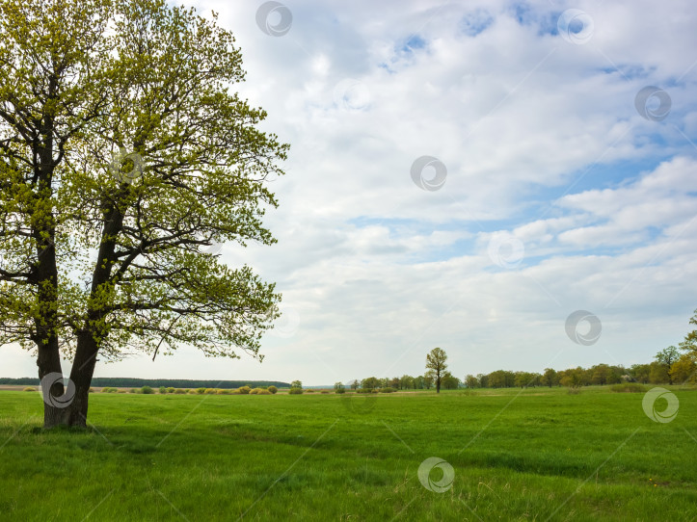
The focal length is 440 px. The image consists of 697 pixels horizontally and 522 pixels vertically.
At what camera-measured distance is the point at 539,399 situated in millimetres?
65063

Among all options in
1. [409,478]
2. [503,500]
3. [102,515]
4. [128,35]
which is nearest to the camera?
[102,515]

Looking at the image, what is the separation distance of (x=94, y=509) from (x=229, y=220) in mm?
11143

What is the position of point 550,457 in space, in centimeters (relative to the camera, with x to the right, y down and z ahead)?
(724, 707, 1594)

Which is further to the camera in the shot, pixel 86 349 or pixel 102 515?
pixel 86 349

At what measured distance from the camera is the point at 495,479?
35.7 ft

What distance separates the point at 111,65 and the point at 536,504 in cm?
1913

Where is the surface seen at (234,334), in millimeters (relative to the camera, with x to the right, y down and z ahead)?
(-4387, 2838, 16757)

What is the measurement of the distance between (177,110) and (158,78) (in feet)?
4.36

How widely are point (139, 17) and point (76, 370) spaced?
14500mm

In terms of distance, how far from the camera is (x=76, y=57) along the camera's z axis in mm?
16125

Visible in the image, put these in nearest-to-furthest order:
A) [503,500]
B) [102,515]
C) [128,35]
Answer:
[102,515] → [503,500] → [128,35]

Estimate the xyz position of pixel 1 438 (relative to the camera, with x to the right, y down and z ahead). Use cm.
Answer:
(-1127, 577, 1393)

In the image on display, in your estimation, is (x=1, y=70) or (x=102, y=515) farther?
(x=1, y=70)

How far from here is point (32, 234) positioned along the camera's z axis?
14.6 m

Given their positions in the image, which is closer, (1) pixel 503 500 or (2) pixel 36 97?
(1) pixel 503 500

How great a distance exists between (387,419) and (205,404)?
83.0ft

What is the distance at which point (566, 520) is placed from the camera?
7513 millimetres

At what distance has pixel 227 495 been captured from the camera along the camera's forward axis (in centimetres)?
841

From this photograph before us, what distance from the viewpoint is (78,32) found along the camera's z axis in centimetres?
1699

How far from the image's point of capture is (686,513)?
28.8 ft

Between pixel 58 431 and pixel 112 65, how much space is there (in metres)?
13.6

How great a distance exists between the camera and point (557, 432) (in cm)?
2492
